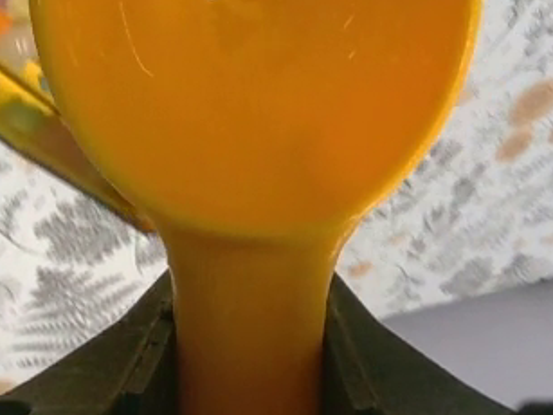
Q1. Is the spot at column 164, row 233 in excess of 0.2 m from the lens?
a: Yes
b: No
A1. b

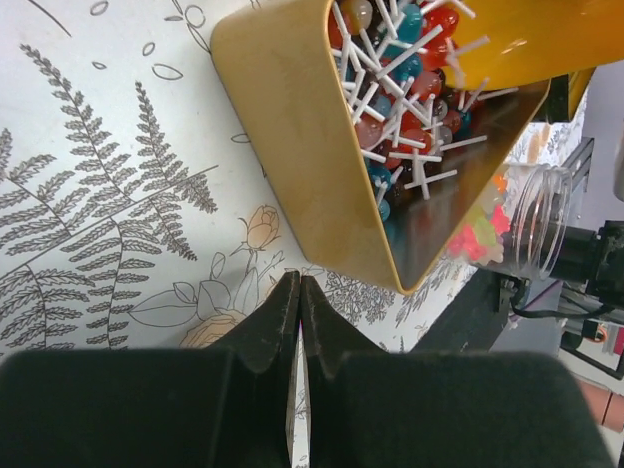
Q2. Is the spot at column 347, row 133 in excess of 0.19 m from the lens?
a: Yes
b: No
A2. b

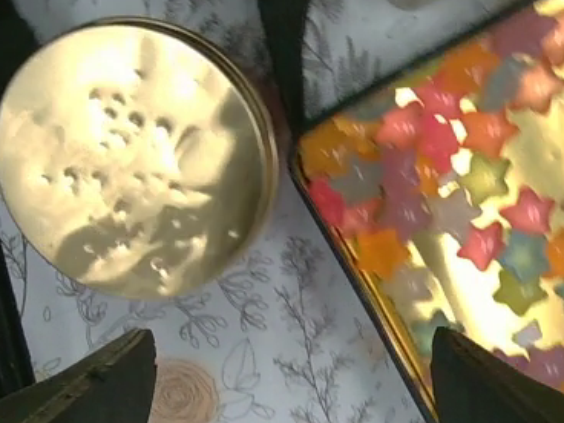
Q3. Is the spot at column 80, row 88 in excess of 0.4 m from the lens?
a: No
b: Yes
A3. a

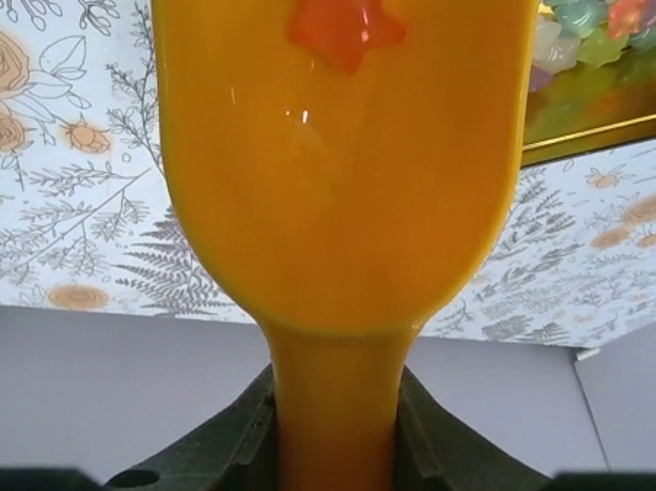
Q4. Is the spot at column 652, row 405 in excess of 1.1 m from the lens?
a: Yes
b: No
A4. b

